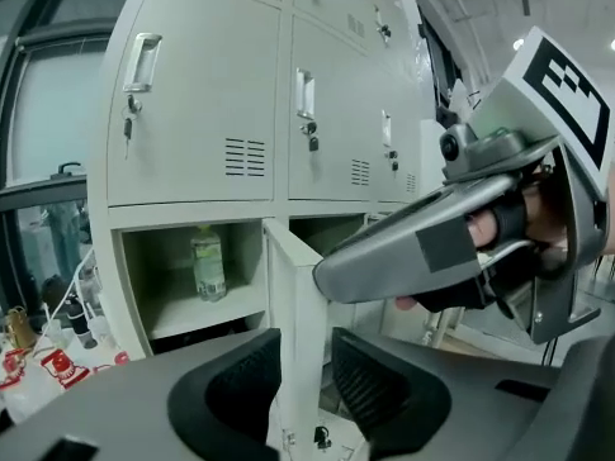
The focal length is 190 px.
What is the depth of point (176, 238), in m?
0.581
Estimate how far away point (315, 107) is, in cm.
36.0
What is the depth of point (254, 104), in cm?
28.9
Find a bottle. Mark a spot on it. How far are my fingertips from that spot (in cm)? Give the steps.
Where the fingertips would meet: at (322, 325), depth ≈ 11.0 cm
Bottle: at (206, 265), depth ≈ 41.1 cm
Ahead = object depth − fingertip depth = 41.1 − 11.0 = 30.1 cm
Right of the fingertips ≈ -24.8 cm
Down from the fingertips ≈ 1.3 cm
Total distance = √(ahead² + right² + down²) = √(30.1² + (-24.8)² + 1.3²) = 39.0 cm
